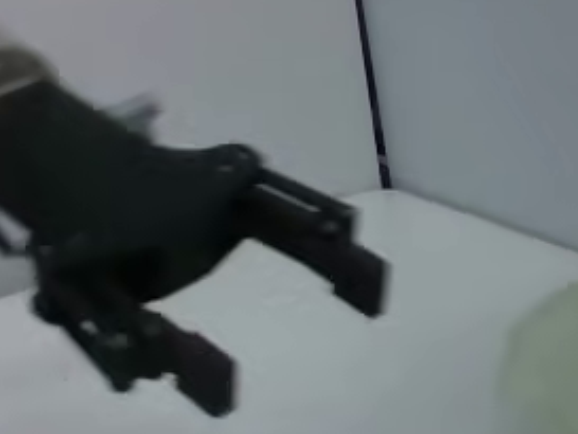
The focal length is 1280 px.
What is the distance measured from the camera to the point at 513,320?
733mm

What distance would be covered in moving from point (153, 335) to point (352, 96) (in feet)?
2.009

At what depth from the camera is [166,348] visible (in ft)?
1.389

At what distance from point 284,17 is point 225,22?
0.152ft

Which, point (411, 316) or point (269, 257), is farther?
point (269, 257)

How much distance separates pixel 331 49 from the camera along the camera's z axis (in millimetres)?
997

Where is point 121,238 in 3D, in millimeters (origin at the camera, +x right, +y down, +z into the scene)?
(-55, 7, 428)

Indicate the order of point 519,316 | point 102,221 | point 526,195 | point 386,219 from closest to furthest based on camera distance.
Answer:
point 102,221 < point 519,316 < point 526,195 < point 386,219

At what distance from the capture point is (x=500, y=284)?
0.792 meters

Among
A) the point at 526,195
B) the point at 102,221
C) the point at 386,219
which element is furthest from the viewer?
the point at 386,219

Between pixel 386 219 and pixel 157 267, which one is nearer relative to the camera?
pixel 157 267

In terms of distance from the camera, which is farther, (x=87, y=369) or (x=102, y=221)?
(x=87, y=369)

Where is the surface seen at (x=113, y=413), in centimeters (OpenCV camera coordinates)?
(-9.6, 10.8, 70.5)

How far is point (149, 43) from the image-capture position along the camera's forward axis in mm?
951

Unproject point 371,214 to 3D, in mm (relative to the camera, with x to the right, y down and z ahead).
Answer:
(63, -2, 971)

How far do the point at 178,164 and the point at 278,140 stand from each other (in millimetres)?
559

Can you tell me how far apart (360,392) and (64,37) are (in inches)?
15.36

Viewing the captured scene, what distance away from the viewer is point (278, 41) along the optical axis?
0.981 m

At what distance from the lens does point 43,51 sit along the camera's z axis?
0.927 meters

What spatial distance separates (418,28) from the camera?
36.46 inches

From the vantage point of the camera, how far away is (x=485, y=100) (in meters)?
0.871

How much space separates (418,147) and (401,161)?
35 millimetres

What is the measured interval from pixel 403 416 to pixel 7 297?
0.387 meters
